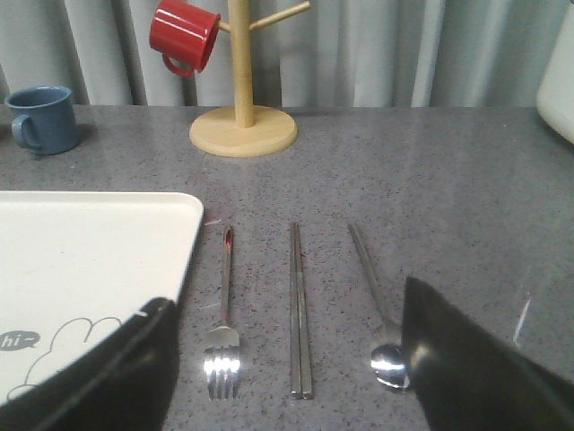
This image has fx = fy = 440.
Prompt: After swapping the positions of the fork at <221, 363> and the spoon at <387, 363> in an editor, which side of the spoon at <387, 363> is the fork at <221, 363> on, right or left?
Response: Right

Prompt: If the camera were pointing due north, would the spoon at <387, 363> be west or east of the fork at <221, 363>?
Response: East

